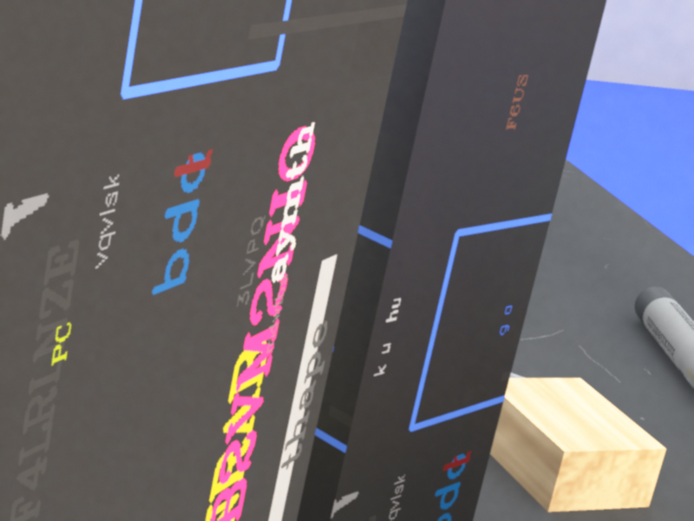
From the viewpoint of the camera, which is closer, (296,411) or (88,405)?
(88,405)

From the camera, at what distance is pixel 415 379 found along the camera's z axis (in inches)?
14.54

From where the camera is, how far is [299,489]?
0.321 m

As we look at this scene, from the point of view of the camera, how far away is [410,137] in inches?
13.12

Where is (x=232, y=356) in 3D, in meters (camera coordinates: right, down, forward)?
(-0.021, 0.017, 0.269)

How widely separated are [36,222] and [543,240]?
213 millimetres

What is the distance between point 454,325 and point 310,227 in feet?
0.330

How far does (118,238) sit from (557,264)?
1.717ft

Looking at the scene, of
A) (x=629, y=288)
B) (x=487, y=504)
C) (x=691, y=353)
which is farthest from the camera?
(x=629, y=288)

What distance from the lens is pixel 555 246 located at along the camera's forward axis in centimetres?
75.4

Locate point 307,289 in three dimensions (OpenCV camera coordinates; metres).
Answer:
(-0.008, 0.006, 0.290)

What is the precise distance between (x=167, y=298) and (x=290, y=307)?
0.159ft

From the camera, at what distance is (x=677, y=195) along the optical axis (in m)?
3.554

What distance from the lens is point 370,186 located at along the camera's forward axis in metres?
0.343

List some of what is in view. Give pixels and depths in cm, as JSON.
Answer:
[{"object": "block", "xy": [574, 447], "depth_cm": 47.2}]

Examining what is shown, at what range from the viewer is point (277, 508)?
313 mm

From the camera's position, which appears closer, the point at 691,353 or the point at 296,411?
the point at 296,411

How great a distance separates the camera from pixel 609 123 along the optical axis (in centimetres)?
419.6
